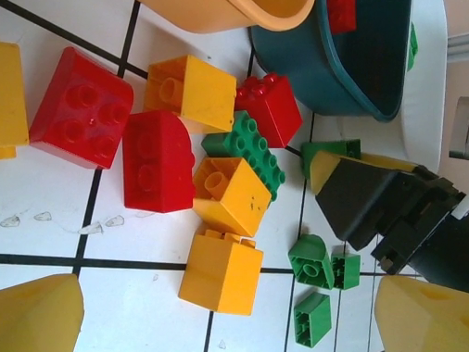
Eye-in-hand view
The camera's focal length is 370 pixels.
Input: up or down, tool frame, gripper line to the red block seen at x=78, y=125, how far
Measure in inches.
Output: up 0.7 in
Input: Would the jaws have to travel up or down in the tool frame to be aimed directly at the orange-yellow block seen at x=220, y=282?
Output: down
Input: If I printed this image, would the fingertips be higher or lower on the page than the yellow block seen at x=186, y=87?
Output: lower
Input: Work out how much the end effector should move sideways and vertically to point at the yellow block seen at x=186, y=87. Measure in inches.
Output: left 0.8 in, up 1.0 in
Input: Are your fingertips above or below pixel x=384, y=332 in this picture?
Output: above
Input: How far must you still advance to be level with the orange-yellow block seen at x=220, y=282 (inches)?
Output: 3.2 in
